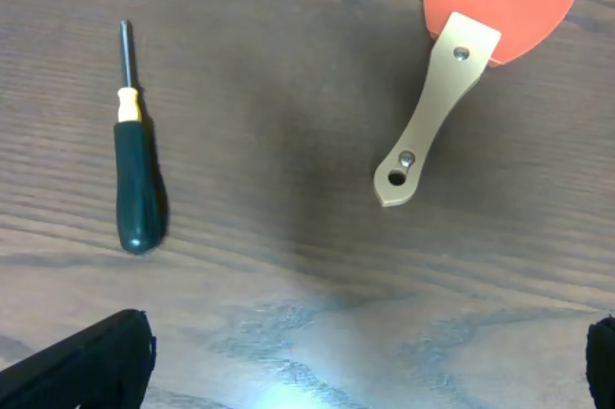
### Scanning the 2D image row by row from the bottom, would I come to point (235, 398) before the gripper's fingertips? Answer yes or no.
yes

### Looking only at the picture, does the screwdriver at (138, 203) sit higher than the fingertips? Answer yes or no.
yes

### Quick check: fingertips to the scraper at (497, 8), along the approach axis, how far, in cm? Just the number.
23.5

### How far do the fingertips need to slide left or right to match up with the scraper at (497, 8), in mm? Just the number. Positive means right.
+80

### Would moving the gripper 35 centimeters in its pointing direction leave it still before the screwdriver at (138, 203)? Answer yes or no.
no

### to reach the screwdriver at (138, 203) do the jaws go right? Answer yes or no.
no

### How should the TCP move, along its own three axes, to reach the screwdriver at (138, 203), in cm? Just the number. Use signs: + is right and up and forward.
(-12.9, -4.7, +14.4)

